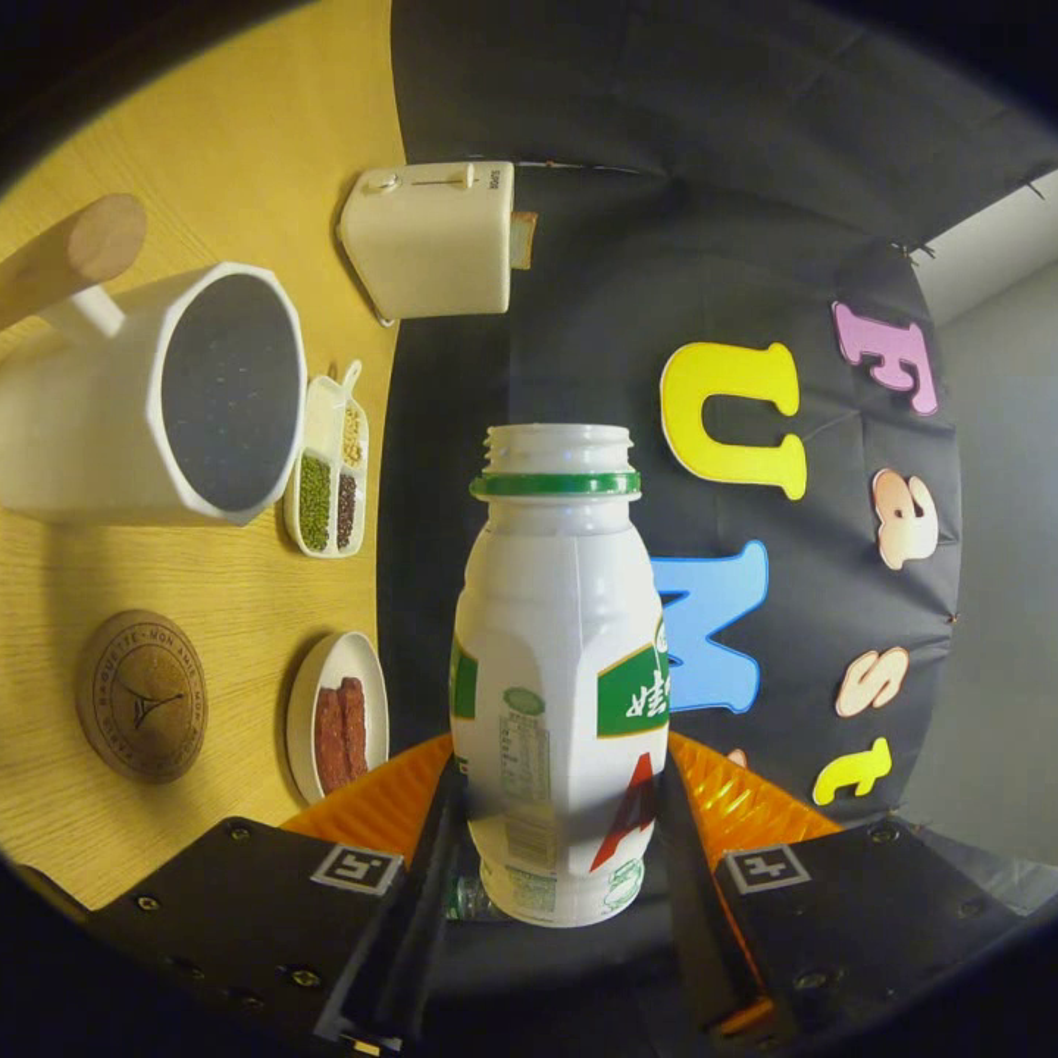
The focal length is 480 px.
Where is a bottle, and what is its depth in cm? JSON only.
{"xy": [560, 644], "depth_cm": 9.4}
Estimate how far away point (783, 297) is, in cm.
87.3
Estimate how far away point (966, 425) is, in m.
1.114
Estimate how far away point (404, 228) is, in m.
0.341
